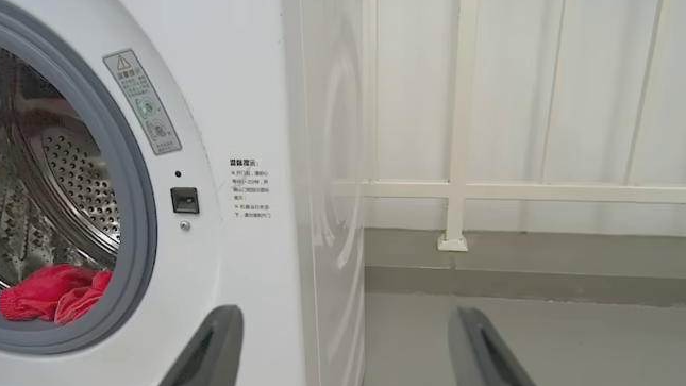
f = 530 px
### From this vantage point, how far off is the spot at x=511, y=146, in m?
around 1.223 meters

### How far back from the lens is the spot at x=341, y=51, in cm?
around 56.4 centimeters

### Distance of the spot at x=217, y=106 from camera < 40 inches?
yes

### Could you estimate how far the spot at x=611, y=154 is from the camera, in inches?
around 47.0 inches

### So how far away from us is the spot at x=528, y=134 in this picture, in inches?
around 47.7 inches

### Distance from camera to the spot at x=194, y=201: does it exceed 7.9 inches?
yes

